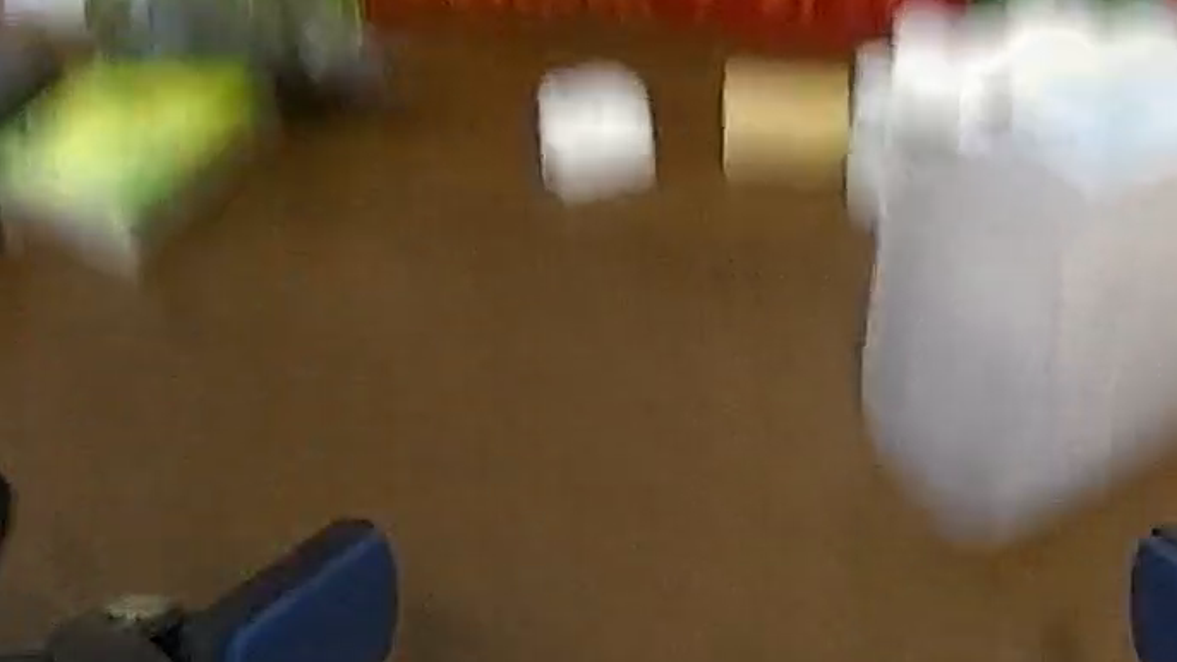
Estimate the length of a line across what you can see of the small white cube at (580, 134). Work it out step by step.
True span ≈ 2.9 cm
Opposite edges: (537, 139), (654, 126)
Apparent span = √((654 − 537)² + (139 − 126)²) = 118 px
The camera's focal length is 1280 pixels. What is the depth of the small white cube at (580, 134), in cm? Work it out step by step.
Depth = focal length × true span / apparent span = 1280 × 2.9 / 118 = 31.5 cm
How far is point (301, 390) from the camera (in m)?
0.24
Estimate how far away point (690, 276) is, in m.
0.28
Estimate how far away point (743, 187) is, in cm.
30.7
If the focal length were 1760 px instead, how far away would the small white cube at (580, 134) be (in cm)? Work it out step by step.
Depth = focal length × true span / apparent span = 1760 × 2.9 / 118 = 43.3 cm
